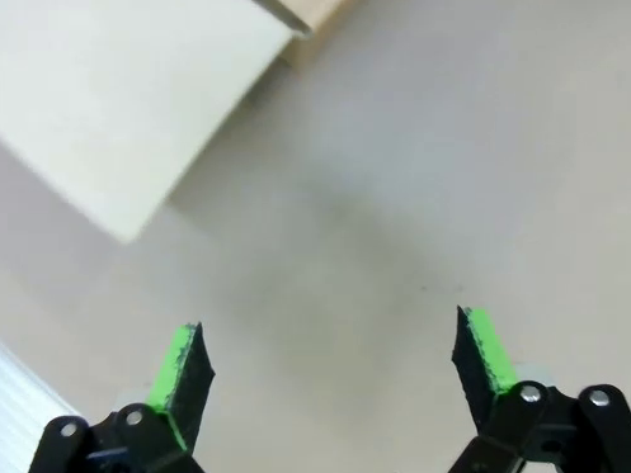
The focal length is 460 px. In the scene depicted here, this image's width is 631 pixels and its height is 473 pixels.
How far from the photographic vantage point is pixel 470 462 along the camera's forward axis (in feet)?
0.256

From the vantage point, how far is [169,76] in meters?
0.184

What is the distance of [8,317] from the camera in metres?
0.327

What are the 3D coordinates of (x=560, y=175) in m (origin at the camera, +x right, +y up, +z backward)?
(0.180, 0.044, -0.305)

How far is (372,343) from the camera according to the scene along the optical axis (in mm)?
329

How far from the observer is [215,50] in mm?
181

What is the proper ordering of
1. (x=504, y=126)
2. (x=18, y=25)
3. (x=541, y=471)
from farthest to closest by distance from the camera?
(x=541, y=471) → (x=504, y=126) → (x=18, y=25)

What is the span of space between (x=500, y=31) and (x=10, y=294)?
16.92 inches

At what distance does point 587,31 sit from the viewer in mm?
283

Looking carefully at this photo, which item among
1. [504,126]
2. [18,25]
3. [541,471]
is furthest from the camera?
[541,471]

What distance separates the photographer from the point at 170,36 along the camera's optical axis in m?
0.179

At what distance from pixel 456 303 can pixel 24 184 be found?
0.336 m

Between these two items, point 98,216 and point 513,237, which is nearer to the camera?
point 98,216

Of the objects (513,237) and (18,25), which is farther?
(513,237)

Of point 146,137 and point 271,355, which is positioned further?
point 271,355

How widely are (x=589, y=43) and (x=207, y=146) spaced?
293 millimetres

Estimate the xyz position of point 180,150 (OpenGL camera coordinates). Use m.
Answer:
(-0.058, 0.037, -0.192)

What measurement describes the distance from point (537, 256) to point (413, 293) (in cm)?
9.9

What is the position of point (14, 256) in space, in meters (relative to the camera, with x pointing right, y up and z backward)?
(-0.240, -0.018, -0.315)

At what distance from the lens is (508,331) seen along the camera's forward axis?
12.96 inches

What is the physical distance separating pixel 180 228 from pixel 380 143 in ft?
0.484

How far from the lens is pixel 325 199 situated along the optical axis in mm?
307

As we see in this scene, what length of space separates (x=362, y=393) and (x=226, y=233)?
15.8 cm
